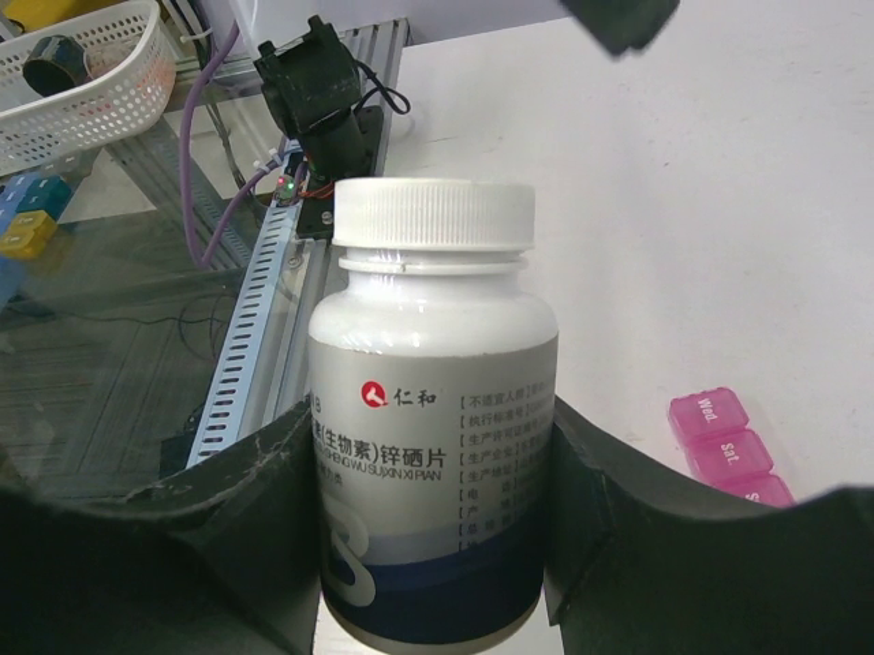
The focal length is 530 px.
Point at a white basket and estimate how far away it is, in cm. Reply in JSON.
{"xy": [114, 108], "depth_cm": 65.8}
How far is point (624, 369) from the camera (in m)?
0.375
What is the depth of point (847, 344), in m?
0.351
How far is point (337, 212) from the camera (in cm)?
10.0
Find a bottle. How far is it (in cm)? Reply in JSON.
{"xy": [432, 354], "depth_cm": 8.7}
